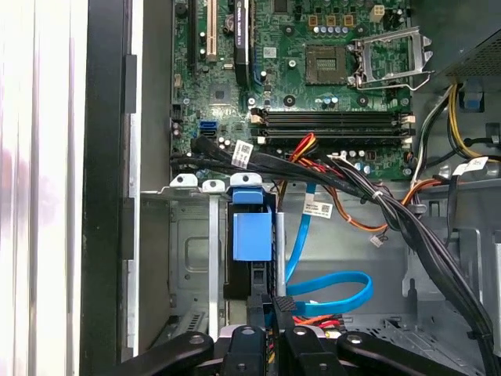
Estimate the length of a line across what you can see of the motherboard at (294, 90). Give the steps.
Real size ~ 24.1 cm
Opposite edges: (173, 90), (409, 90)
Size in the image = 409 - 173 = 236 px
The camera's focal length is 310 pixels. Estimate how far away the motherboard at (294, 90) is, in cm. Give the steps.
Depth = focal length * real size / size in the image = 310 * 24.1 / 236 = 31.7 cm
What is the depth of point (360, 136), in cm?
30.0
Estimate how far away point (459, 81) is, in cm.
30.1
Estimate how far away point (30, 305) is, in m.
0.326
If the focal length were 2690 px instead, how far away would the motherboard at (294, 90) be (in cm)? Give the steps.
Depth = focal length * real size / size in the image = 2690 * 24.1 / 236 = 274.7 cm
